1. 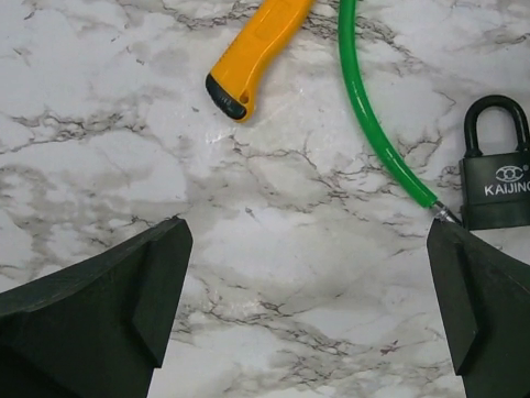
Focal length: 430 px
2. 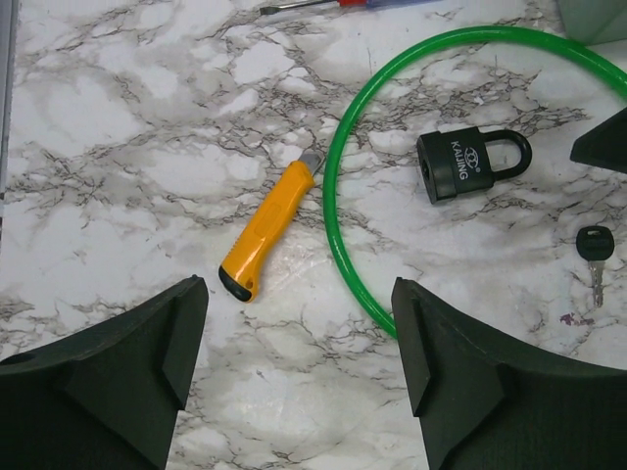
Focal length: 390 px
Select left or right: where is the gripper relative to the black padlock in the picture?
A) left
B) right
A) left

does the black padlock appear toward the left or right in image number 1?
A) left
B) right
B) right

